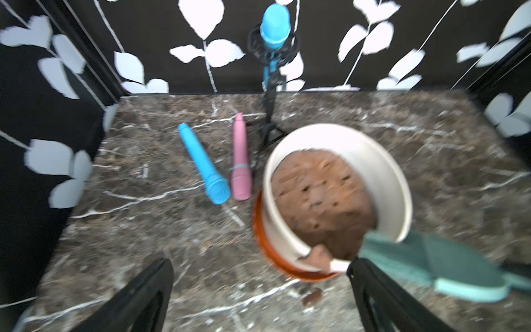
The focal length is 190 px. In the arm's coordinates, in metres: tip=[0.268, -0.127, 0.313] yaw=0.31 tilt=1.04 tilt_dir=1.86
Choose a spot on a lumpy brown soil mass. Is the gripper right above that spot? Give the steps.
Lumpy brown soil mass: pixel (323, 201)
Where the gripper would land: (254, 282)
Offset right in the image: about 0.111 m
Offset up in the image: about 0.104 m
Image right, in the arm's axes = (cos(yaw), sin(yaw)) = (cos(0.31), sin(0.31)) = (0.952, 0.305)
Image up, in the arm's axes = (-sin(yaw), cos(yaw)) = (-0.305, 0.952)
Move = offset right * image right + offset up * image up = 0.111 * (0.952, 0.305) + 0.104 * (-0.305, 0.952) = (0.074, 0.133) m
New position = tip + move = (0.268, -0.127) + (0.074, 0.133) = (0.342, 0.006) m
Distance to move = sqrt(0.074^2 + 0.133^2) = 0.152 m
Lined up (within 0.02 m)? 0.152 >= 0.02, so no
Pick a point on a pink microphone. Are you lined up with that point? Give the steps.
Pink microphone: pixel (240, 181)
Where the gripper would land: (254, 282)
Offset right in the image: about -0.033 m
Offset up in the image: about 0.171 m
Image right, in the arm's axes = (cos(yaw), sin(yaw)) = (cos(0.31), sin(0.31)) = (0.952, 0.305)
Image up, in the arm's axes = (-sin(yaw), cos(yaw)) = (-0.305, 0.952)
Move = offset right * image right + offset up * image up = -0.033 * (0.952, 0.305) + 0.171 * (-0.305, 0.952) = (-0.084, 0.153) m
New position = tip + move = (0.268, -0.127) + (-0.084, 0.153) = (0.184, 0.026) m
Distance to move = sqrt((-0.084)^2 + 0.153^2) = 0.175 m
Lined up (within 0.02 m)? 0.175 >= 0.02, so no
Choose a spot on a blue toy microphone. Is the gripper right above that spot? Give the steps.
Blue toy microphone: pixel (216, 184)
Where the gripper would land: (254, 282)
Offset right in the image: about -0.083 m
Offset up in the image: about 0.162 m
Image right, in the arm's axes = (cos(yaw), sin(yaw)) = (cos(0.31), sin(0.31)) = (0.952, 0.305)
Image up, in the arm's axes = (-sin(yaw), cos(yaw)) = (-0.305, 0.952)
Move = offset right * image right + offset up * image up = -0.083 * (0.952, 0.305) + 0.162 * (-0.305, 0.952) = (-0.128, 0.129) m
New position = tip + move = (0.268, -0.127) + (-0.128, 0.129) = (0.140, 0.002) m
Distance to move = sqrt((-0.128)^2 + 0.129^2) = 0.182 m
Lined up (within 0.02 m)? 0.182 >= 0.02, so no
